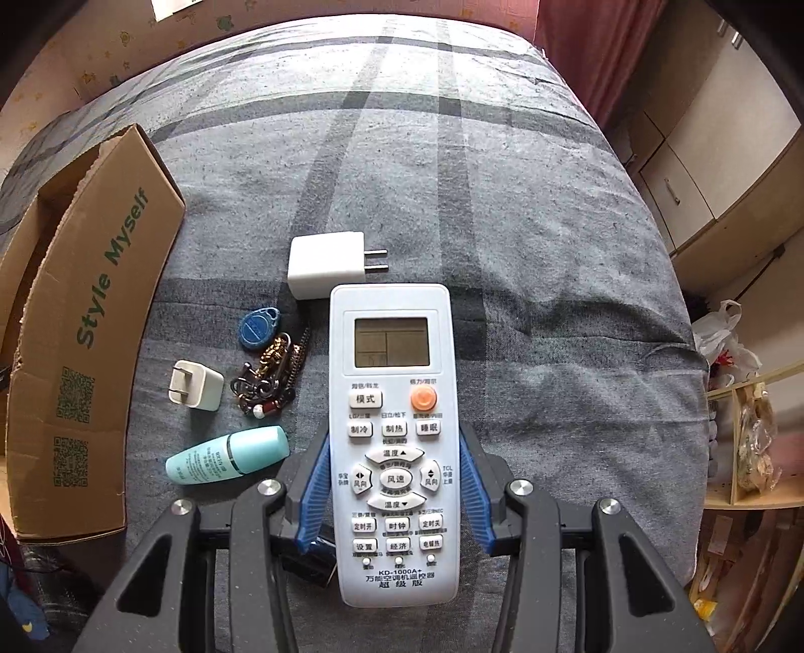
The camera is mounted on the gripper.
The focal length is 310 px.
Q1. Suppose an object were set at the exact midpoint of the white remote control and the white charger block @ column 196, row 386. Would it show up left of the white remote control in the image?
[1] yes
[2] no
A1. 1

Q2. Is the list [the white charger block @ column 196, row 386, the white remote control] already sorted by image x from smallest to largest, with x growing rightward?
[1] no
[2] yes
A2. 2

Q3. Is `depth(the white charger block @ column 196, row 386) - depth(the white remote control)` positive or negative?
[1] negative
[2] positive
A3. 2

